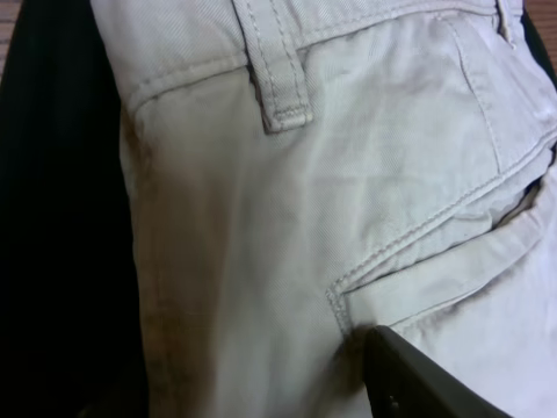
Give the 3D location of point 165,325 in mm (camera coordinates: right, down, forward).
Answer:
(-24, 25, 79)

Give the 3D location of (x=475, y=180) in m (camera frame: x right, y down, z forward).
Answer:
(0.057, -0.008, 0.111)

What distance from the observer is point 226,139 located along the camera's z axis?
0.081m

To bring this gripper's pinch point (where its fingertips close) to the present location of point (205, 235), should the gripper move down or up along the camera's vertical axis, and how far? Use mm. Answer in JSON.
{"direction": "up", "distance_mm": 29}

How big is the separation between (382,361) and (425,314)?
2.5 cm

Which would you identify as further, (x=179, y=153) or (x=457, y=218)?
(x=457, y=218)

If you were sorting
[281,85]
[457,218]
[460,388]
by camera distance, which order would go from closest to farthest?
[460,388] → [281,85] → [457,218]

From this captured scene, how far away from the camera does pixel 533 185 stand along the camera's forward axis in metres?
0.133

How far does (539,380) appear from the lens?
0.125 metres

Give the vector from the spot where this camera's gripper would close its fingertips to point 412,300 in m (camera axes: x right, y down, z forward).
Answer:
(0.038, -0.011, 0.003)

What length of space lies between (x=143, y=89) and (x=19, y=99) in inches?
1.64

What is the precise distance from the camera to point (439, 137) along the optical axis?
104 mm

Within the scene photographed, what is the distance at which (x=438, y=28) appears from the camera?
0.362 ft

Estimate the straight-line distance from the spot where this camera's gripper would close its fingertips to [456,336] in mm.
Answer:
54

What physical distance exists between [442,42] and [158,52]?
8.1cm

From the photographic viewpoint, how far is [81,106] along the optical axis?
0.095m

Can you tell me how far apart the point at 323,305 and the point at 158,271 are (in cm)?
3.7

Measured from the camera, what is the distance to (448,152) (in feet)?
0.345

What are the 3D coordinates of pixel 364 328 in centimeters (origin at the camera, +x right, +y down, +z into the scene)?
(2.1, 2.9, 9.1)

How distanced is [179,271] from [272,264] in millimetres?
20

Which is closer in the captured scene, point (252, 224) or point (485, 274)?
point (252, 224)

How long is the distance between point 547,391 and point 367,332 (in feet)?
0.272

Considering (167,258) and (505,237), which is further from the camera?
(505,237)

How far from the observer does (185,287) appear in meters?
0.078

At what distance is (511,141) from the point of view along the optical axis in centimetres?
12.2

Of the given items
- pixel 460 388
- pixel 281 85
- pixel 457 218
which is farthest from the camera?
pixel 457 218

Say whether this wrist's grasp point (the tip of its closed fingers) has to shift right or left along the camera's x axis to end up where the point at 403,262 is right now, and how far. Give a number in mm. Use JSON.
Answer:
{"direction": "right", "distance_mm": 35}
